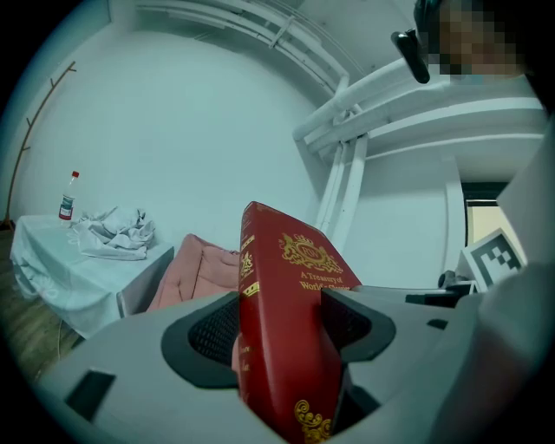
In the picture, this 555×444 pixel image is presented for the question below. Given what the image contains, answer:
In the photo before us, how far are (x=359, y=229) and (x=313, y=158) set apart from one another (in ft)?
2.752

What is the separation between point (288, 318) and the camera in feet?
0.247

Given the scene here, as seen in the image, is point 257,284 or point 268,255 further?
point 268,255

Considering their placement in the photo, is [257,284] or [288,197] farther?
[288,197]

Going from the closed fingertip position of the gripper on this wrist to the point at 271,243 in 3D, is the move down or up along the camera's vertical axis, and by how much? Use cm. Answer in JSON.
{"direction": "up", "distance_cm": 3.6}

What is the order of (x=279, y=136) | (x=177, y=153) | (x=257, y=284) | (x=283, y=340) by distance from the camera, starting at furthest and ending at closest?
(x=279, y=136)
(x=177, y=153)
(x=257, y=284)
(x=283, y=340)

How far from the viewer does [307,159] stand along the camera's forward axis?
118.8cm

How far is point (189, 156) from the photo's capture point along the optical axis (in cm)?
71.3

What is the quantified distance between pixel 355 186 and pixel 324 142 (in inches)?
22.59

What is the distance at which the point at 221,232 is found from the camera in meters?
0.853

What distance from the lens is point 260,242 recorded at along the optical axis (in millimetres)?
111

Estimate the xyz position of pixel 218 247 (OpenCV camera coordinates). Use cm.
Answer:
(-37.9, 15.0, 77.0)

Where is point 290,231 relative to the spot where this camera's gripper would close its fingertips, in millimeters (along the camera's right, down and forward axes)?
(4, -45, 31)

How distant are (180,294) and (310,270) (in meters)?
0.674

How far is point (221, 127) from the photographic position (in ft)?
2.605

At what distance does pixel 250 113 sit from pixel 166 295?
1323 millimetres

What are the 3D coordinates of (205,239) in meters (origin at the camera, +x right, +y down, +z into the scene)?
(-0.489, 0.107, 0.802)

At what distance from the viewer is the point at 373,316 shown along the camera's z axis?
0.045 meters

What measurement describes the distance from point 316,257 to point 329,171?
143.7 cm

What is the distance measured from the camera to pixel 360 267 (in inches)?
27.62

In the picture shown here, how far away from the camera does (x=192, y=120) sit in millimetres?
683

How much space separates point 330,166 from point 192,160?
1.282 meters

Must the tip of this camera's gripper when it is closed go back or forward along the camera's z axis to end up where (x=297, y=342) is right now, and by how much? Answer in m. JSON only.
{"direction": "back", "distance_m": 0.046}

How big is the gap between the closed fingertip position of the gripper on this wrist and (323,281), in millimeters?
34

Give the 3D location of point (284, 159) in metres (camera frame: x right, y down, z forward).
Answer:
(0.046, -0.554, 1.071)

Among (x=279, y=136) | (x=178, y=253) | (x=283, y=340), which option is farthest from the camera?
(x=279, y=136)

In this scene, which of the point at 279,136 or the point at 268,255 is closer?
the point at 268,255
